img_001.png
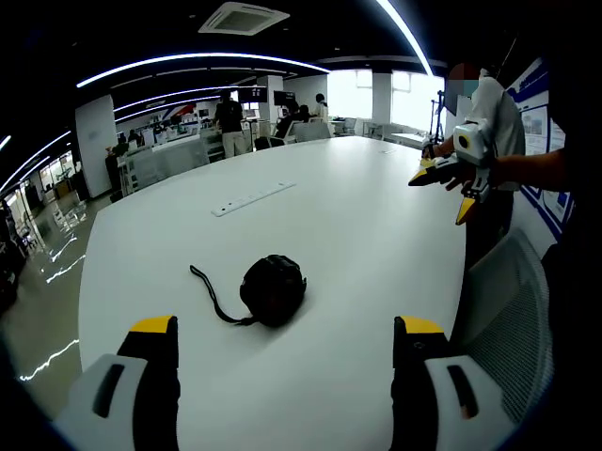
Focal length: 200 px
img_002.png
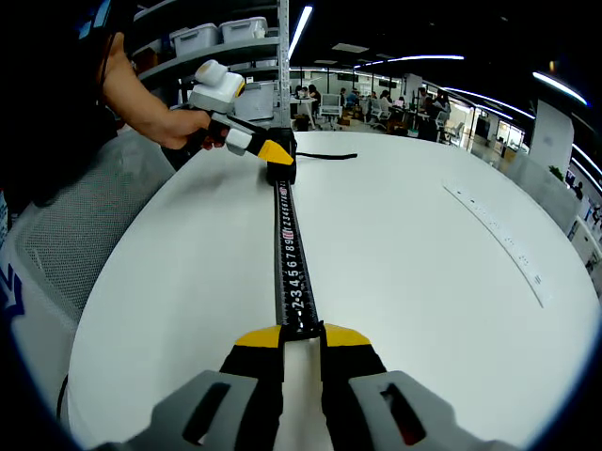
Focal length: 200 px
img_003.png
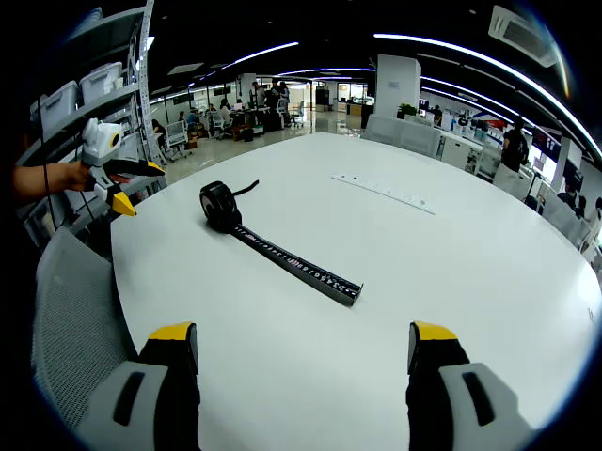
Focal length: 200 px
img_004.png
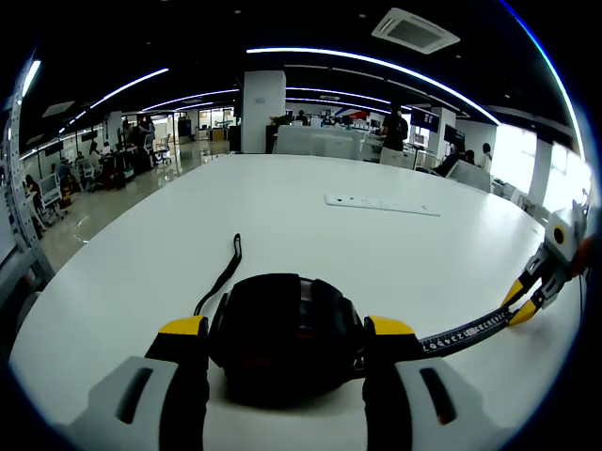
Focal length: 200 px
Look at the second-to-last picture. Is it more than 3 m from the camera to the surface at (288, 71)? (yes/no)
Yes.
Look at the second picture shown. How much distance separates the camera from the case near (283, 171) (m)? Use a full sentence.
Relative to the camera, the case near (283, 171) sits at a depth of 0.288 m.
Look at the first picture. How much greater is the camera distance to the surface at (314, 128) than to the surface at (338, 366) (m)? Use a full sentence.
The difference in camera distance, the surface at (314, 128) minus the surface at (338, 366), is 1.400 m.
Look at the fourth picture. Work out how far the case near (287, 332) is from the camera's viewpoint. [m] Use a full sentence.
As far as I can tell, the case near (287, 332) is 0.071 m from the camera.
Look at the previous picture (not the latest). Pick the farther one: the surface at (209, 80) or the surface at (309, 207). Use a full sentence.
Of the surface at (209, 80) and the surface at (309, 207), the more distant from the viewpoint is the surface at (209, 80).
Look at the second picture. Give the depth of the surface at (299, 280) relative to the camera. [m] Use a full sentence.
The depth of the surface at (299, 280) is 0.150 m.
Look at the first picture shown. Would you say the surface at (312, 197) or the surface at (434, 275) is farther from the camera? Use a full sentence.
Of the surface at (312, 197) and the surface at (434, 275), the one with the larger depth is the surface at (312, 197).
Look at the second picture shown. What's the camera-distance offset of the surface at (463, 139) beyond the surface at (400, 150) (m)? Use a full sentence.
Taking the surface at (400, 150) as the reference, the surface at (463, 139) is farther away by 3.180 m.
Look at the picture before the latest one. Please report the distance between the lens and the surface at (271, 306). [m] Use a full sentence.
The surface at (271, 306) sits 0.240 m from the camera.
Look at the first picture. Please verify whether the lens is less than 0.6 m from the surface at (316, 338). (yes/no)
Yes.
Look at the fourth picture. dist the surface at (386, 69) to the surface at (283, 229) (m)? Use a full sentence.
As the crow flies, the surface at (386, 69) to the surface at (283, 229) is 5.396 m.
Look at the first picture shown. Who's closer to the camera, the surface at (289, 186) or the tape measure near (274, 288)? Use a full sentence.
Of the two, the surface at (289, 186) and the tape measure near (274, 288), the one nearest the camera is the tape measure near (274, 288).
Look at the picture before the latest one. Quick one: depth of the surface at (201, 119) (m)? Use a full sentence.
Along the camera's viewing axis, the surface at (201, 119) is 4.550 m out.
